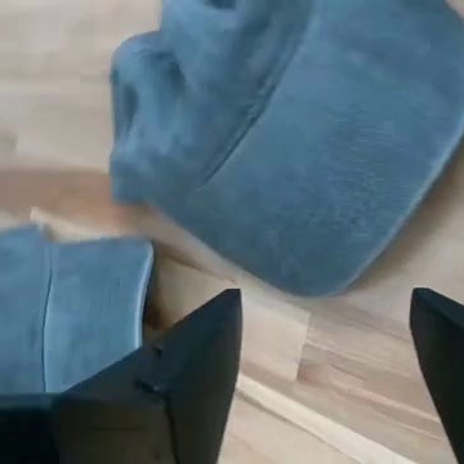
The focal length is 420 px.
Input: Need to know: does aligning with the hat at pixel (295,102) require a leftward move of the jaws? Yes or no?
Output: yes
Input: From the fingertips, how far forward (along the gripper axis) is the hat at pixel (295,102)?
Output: The hat at pixel (295,102): 7.2 centimetres.
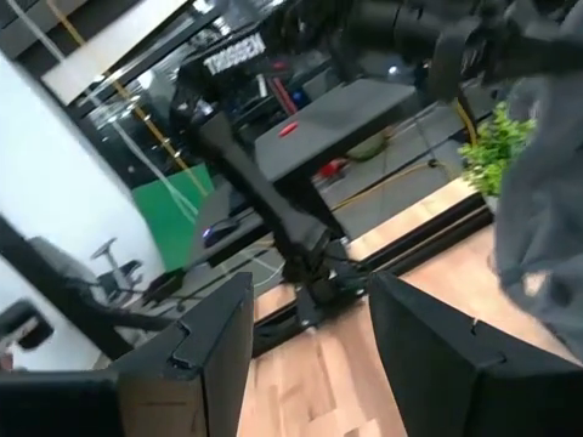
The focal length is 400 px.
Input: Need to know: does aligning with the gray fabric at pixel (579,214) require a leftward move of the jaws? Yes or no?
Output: no
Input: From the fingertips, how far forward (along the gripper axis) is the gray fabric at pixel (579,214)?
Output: The gray fabric at pixel (579,214): 23.8 centimetres.
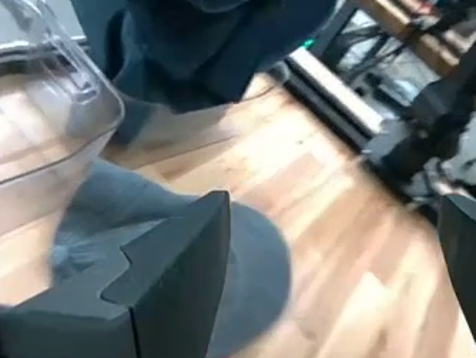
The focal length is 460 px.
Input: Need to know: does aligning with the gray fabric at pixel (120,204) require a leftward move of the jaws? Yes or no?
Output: yes
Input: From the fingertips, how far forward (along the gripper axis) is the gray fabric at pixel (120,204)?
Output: The gray fabric at pixel (120,204): 24.2 centimetres.
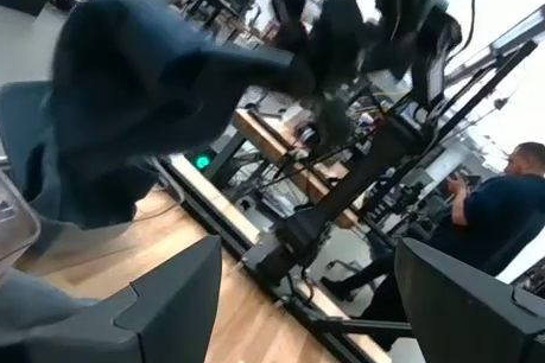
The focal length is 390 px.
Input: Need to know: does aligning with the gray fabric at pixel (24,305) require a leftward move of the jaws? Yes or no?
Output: yes
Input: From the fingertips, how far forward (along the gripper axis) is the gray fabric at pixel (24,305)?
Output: The gray fabric at pixel (24,305): 20.9 centimetres.
